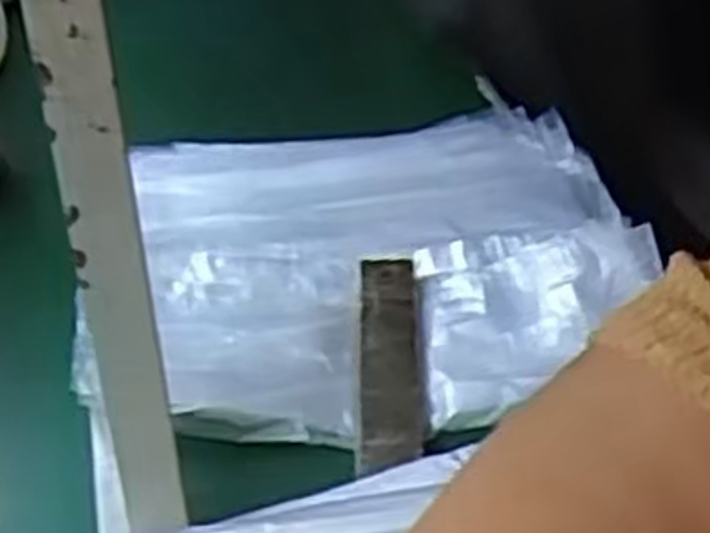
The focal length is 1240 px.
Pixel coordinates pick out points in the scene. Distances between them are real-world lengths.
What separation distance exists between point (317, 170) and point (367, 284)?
0.193 meters

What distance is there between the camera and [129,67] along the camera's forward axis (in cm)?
125.0

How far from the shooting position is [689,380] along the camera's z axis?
311mm

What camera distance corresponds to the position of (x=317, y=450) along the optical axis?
0.755 meters

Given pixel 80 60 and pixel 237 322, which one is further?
pixel 237 322

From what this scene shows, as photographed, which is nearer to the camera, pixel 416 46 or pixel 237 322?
pixel 237 322

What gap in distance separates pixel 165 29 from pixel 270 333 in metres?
0.579

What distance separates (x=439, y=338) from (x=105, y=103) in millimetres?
365

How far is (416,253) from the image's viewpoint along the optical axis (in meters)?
0.904

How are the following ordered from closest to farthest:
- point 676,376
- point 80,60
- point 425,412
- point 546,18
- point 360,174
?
1. point 676,376
2. point 80,60
3. point 425,412
4. point 360,174
5. point 546,18

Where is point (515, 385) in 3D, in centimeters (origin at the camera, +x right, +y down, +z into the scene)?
(10.0, 7.4, 77.0)

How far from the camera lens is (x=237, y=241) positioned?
930mm

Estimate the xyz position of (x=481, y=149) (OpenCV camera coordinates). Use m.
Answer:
(0.105, -0.098, 1.035)

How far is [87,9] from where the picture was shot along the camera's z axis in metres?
0.476

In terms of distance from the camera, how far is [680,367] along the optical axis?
0.314m

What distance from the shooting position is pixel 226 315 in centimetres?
80.2

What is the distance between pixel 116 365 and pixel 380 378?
0.791ft

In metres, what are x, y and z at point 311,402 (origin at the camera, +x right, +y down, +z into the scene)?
(-0.027, 0.084, 0.768)

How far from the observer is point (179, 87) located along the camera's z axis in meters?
1.288

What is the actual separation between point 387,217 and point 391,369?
0.205 metres

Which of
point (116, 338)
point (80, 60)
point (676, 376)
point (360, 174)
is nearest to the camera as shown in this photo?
point (676, 376)

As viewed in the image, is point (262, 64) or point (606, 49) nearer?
point (262, 64)

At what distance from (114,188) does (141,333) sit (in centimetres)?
7.8
